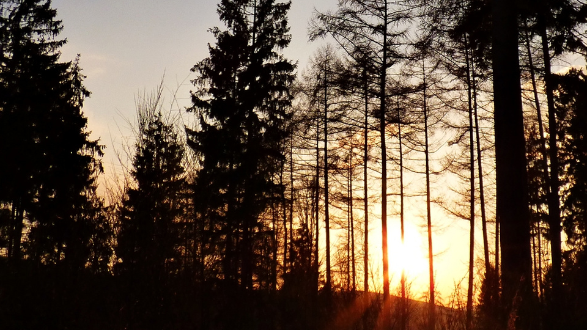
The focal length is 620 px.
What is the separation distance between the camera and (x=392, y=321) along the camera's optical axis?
6.78 meters

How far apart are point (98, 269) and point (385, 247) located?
16860 millimetres

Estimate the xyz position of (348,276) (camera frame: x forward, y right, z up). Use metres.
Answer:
(10.29, 0.93, -1.83)

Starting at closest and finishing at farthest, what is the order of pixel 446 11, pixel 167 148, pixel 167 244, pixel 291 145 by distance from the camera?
1. pixel 167 244
2. pixel 167 148
3. pixel 446 11
4. pixel 291 145

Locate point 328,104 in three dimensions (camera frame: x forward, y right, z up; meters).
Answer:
(23.35, 1.36, 2.31)

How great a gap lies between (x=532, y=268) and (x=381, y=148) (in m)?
15.0

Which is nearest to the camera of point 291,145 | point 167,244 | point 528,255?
point 167,244

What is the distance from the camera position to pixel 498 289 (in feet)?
21.7

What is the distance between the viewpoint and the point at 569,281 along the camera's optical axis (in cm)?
583

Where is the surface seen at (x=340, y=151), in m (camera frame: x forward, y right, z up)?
(23.43, 1.80, 0.53)

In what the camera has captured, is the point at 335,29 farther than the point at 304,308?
Yes

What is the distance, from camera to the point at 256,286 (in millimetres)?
5923

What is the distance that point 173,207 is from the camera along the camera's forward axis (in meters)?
5.86

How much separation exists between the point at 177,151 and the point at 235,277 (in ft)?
5.80

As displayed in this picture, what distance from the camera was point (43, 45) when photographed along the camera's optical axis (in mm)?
29856

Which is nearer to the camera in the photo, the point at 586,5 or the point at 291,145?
the point at 586,5

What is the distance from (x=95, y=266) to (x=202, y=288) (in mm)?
1478

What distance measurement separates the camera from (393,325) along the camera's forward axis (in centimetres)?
673

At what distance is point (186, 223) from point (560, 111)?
16.0 metres

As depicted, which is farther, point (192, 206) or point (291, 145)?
point (291, 145)

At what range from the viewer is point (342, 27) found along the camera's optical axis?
783 inches

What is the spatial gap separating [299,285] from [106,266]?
9.84 ft

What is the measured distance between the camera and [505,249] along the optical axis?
25.9 ft
